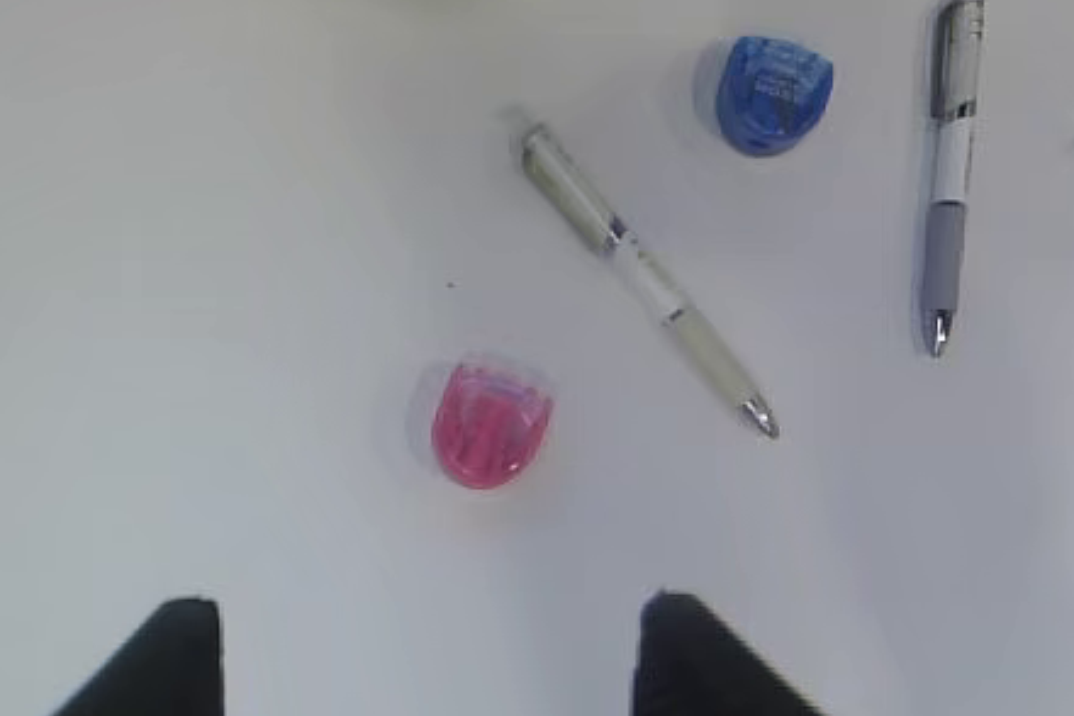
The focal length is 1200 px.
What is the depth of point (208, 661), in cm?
11.1
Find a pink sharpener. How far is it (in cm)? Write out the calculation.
Location: (493, 417)
Opposite edges: (470, 485), (508, 369)
Size in pixels = sqrt((508 - 470)^2 + (485 - 369)^2) = 122 px
Actual size ≈ 4.5 cm
Distance from the camera = focal length * actual size / size in pixels = 1200 * 4.5 / 122 = 44.3 cm
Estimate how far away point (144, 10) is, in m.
0.44
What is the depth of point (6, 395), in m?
0.42
